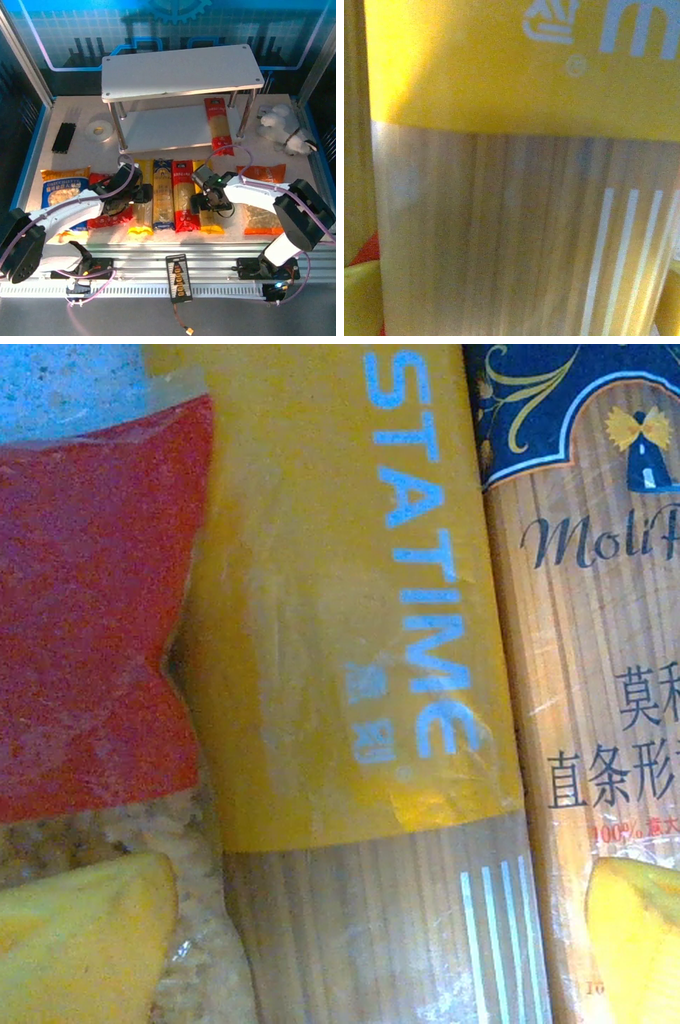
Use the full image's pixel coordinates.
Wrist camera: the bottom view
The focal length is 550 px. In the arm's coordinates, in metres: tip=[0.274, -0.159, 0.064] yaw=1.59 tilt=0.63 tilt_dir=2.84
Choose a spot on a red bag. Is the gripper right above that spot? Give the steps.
Red bag: pixel (44, 613)
Where the gripper would land: (351, 856)
Gap right in the picture: about -0.058 m
Gap up in the picture: about 0.047 m
Picture right, in the arm's axes = (cos(yaw), sin(yaw)) = (cos(1.59), sin(1.59)) = (-0.019, 1.000)
Picture up, in the arm's axes = (-sin(yaw), cos(yaw)) = (-1.000, -0.019)
Move = gap right * picture right + gap up * picture up = -0.058 * (-0.019, 1.000) + 0.047 * (-1.000, -0.019) = (-0.046, -0.059) m
New position = tip + move = (0.274, -0.159) + (-0.046, -0.059) = (0.228, -0.218) m
Length of the move = sqrt((-0.046)^2 + (-0.059)^2) = 0.075 m
Lined up (within 0.02 m)? 0.075 >= 0.02, so no
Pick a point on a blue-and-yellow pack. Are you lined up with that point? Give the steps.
Blue-and-yellow pack: pixel (641, 699)
Where the gripper would land: (351, 856)
Gap right in the picture: about 0.070 m
Gap up in the picture: about 0.036 m
Picture right, in the arm's axes = (cos(yaw), sin(yaw)) = (cos(1.59), sin(1.59)) = (-0.019, 1.000)
Picture up, in the arm's axes = (-sin(yaw), cos(yaw)) = (-1.000, -0.019)
Move = gap right * picture right + gap up * picture up = 0.070 * (-0.019, 1.000) + 0.036 * (-1.000, -0.019) = (-0.037, 0.069) m
New position = tip + move = (0.274, -0.159) + (-0.037, 0.069) = (0.237, -0.090) m
Length of the move = sqrt((-0.037)^2 + 0.069^2) = 0.078 m
Lined up (within 0.02 m)? 0.078 >= 0.02, so no
